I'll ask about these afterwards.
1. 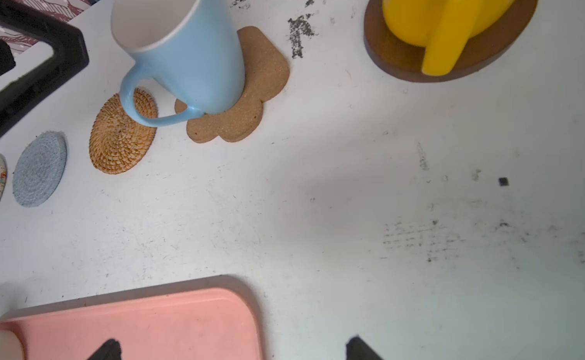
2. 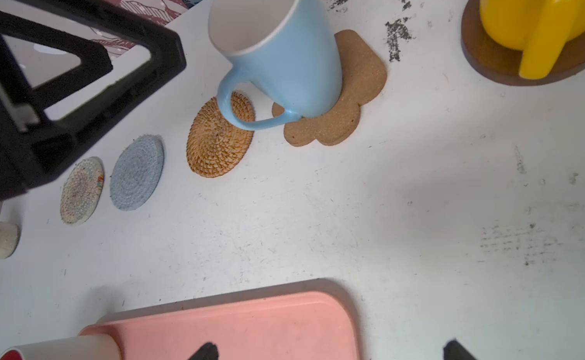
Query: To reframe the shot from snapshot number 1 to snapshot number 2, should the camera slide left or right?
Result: left
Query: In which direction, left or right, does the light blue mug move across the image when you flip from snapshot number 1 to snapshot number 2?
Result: right
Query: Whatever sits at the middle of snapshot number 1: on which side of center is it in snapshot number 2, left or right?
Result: right
